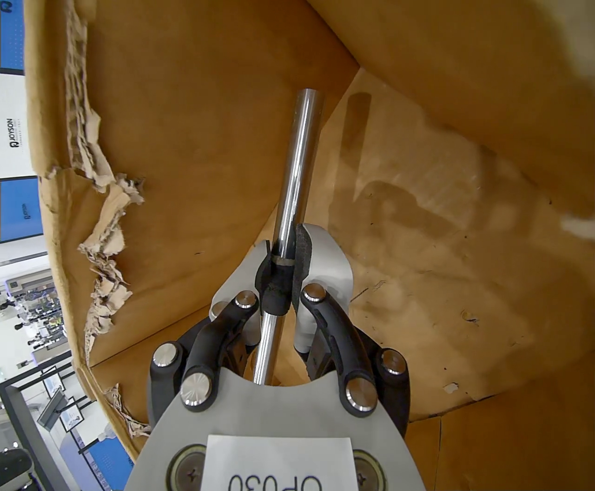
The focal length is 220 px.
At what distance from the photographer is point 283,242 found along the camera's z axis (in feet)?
1.231

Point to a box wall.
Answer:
(195, 138)

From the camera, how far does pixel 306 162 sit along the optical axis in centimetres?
35.2

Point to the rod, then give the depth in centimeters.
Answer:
(300, 153), 34.8 centimeters
